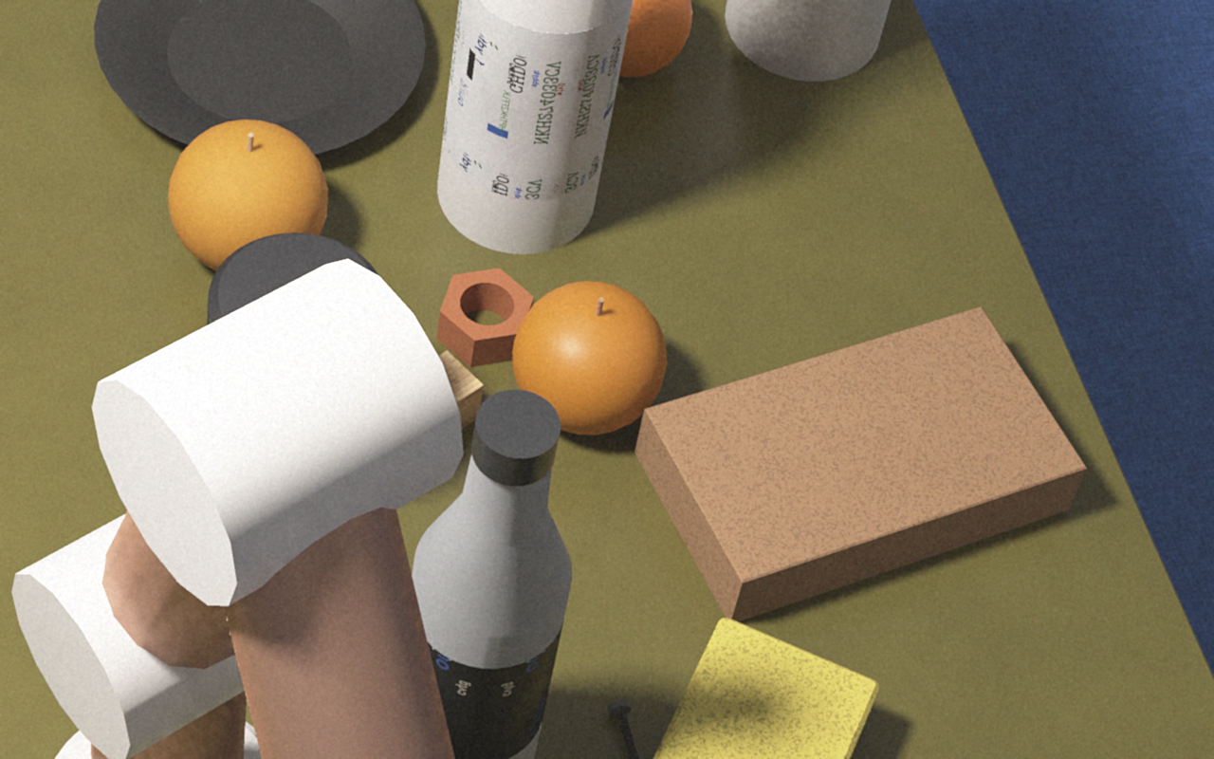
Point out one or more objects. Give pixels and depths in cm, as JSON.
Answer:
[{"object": "bottle", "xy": [497, 583], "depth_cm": 104.7}, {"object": "bolt", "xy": [620, 712], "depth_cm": 120.1}]

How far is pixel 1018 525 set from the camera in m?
1.29

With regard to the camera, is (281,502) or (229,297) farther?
(229,297)

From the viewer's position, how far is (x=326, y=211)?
51.52 inches

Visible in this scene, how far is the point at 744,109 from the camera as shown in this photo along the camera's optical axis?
56.14 inches

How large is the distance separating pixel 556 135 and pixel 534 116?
1.7 centimetres

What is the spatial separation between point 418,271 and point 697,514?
194 mm

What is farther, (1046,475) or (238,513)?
(1046,475)

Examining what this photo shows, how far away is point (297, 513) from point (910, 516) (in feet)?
1.59

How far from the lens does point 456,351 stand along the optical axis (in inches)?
51.51

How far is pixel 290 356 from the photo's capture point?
0.82 meters

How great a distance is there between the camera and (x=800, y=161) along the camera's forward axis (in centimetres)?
141.0

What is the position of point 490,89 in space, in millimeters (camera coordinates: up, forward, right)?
(129, 1270, -52)

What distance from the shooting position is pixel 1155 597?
127.9 centimetres

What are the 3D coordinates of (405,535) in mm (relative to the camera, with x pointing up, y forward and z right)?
(-68, 1248, -88)

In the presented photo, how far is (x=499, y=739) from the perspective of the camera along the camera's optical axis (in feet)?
3.69

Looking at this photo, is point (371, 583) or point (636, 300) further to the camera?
point (636, 300)

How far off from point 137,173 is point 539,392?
23.7 centimetres
